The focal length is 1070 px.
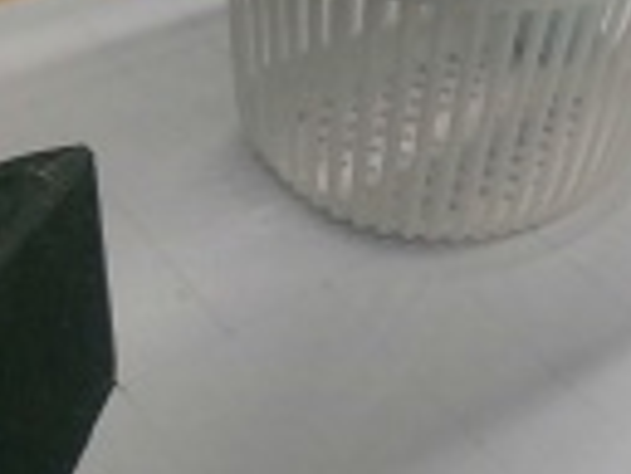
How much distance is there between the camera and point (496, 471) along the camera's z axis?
0.799ft

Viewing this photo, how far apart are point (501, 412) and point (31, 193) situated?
0.585 feet

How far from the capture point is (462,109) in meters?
0.250

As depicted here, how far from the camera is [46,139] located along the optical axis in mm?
311

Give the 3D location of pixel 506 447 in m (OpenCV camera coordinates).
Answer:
(0.046, 0.050, 0.248)

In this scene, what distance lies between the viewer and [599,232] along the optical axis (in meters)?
0.299

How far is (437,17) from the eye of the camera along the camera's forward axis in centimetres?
22.8

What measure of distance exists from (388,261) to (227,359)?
0.053 meters

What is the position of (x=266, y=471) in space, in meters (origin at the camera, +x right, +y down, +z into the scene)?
(-0.010, 0.053, 0.241)

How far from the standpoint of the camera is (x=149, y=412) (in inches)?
9.83

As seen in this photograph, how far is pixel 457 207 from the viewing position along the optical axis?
10.87 inches

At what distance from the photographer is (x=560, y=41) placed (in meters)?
0.237

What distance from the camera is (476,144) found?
25.8cm

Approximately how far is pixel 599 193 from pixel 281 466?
13.0 centimetres

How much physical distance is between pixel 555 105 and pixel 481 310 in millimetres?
58

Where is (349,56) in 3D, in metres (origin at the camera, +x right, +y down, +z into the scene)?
(0.009, -0.041, 0.247)

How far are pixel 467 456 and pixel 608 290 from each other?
2.72 inches
